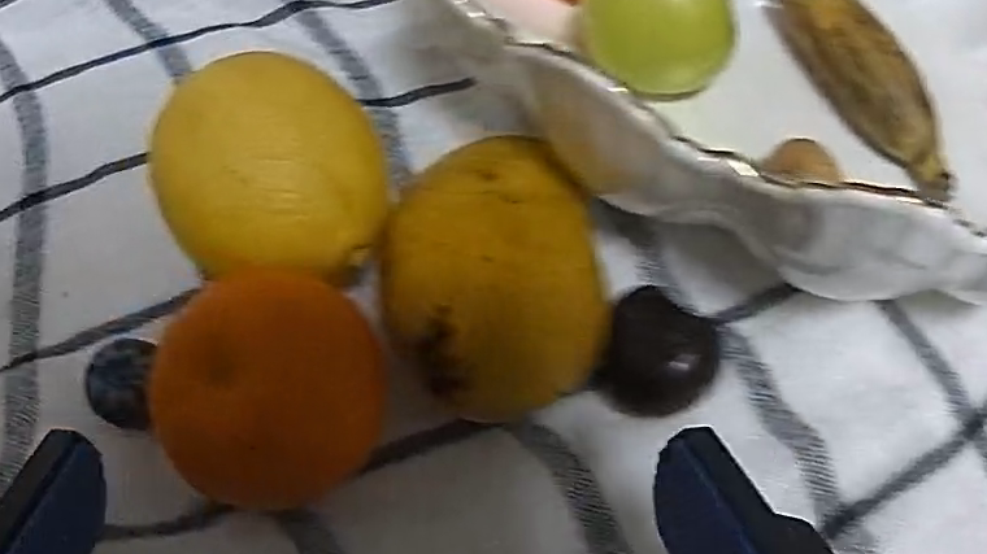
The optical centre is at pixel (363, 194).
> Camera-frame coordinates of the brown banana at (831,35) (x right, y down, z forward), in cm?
(14.2, -5.7, 21.9)
